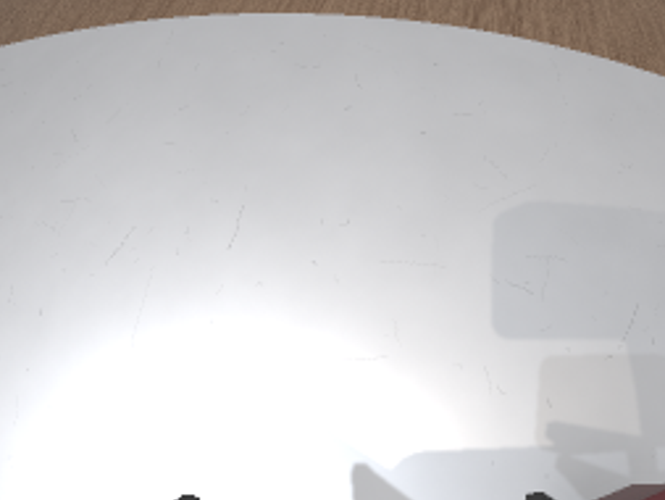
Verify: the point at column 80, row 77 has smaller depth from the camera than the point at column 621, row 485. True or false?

False.

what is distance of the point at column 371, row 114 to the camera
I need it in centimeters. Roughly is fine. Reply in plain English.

The point at column 371, row 114 sits 31 cm from the camera.

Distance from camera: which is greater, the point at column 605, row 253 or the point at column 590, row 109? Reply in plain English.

Between the point at column 590, row 109 and the point at column 605, row 253, the one that lies farther from the camera is the point at column 590, row 109.

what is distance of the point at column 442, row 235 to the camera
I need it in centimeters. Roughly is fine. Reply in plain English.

The scene depth at the point at column 442, row 235 is 26 cm.

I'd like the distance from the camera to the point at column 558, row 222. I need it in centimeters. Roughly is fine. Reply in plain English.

The point at column 558, row 222 is at a depth of 26 cm.

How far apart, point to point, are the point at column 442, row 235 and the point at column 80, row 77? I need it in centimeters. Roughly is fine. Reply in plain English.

The 3D distance between the point at column 442, row 235 and the point at column 80, row 77 comes to 33 cm.

